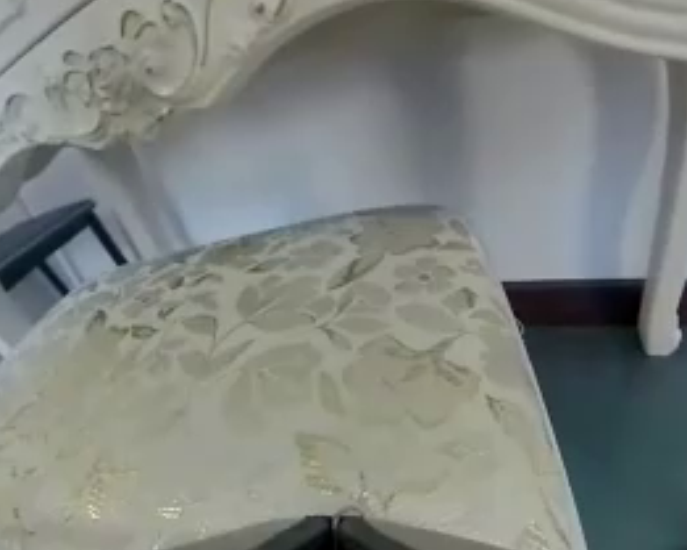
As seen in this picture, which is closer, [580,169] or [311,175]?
[580,169]

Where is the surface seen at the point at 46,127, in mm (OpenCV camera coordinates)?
(-211, -110, 243)

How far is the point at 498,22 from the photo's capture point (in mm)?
484

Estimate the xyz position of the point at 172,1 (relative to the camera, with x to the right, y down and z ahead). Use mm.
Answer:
(-86, -142, 178)

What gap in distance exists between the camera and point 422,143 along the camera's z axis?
2.002ft

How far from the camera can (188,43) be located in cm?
18.7

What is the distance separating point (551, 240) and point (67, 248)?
1162mm

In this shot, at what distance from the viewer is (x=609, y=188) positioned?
0.552 meters

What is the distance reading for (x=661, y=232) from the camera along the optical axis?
469 mm

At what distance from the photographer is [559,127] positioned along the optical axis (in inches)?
21.01

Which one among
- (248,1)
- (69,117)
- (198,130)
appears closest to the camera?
(248,1)

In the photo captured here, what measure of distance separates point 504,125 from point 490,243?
0.665 ft

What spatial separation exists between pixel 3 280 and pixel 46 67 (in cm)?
57.3

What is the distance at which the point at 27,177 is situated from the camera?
1.155 ft

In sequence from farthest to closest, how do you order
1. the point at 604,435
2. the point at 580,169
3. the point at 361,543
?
1. the point at 580,169
2. the point at 604,435
3. the point at 361,543

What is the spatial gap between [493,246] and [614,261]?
0.216m

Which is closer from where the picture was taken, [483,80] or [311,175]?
[483,80]

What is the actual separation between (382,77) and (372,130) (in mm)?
83

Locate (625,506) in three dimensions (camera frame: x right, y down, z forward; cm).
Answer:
(37.0, 29.3, 40.0)

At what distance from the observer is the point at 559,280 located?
2.177ft

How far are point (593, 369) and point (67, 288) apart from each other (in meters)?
1.306

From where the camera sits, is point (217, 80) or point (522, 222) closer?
point (217, 80)

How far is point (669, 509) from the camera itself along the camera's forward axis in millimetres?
373
